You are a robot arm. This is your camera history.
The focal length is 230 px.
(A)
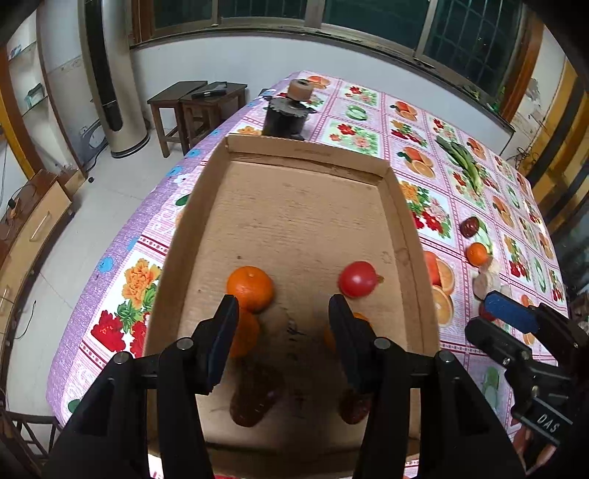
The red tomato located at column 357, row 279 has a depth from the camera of 16.6 cm.
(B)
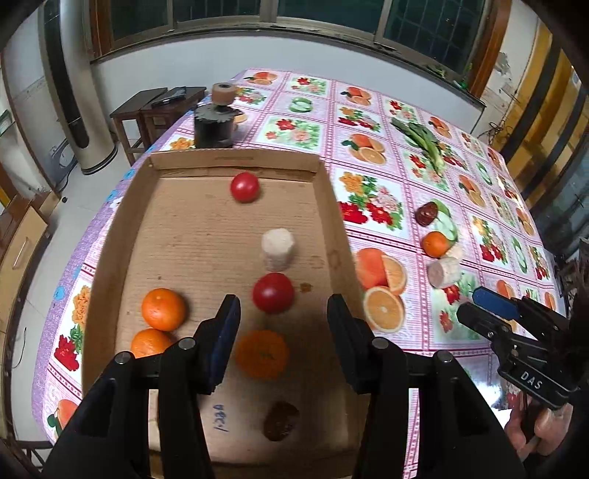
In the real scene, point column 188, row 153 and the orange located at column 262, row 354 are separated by 21.2 cm, point to point.
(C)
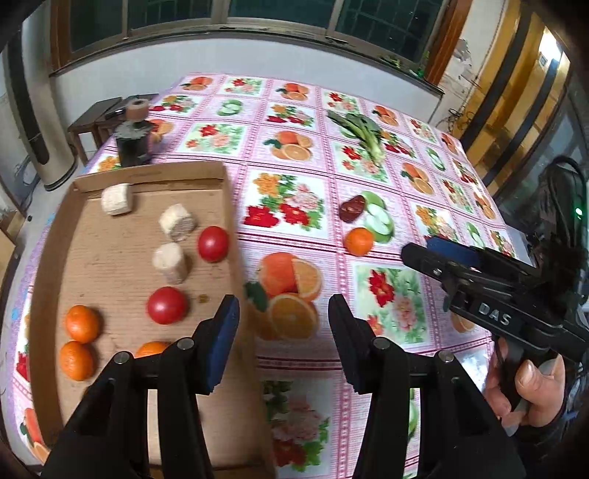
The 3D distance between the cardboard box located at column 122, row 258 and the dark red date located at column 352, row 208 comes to 25.6 cm.
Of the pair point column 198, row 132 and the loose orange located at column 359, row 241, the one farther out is point column 198, row 132.
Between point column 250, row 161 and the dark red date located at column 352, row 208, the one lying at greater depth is point column 250, row 161.
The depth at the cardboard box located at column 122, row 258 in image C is 18.5 cm.
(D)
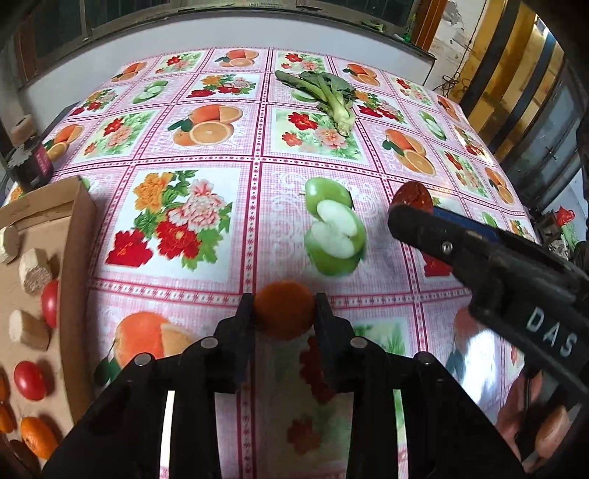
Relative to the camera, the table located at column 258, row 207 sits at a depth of 16.7 cm.
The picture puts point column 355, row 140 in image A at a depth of 33.8 cm.
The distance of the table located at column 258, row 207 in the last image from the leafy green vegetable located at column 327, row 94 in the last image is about 19.0 cm.
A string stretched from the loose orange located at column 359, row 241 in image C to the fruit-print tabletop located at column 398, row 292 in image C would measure 7.5 cm.
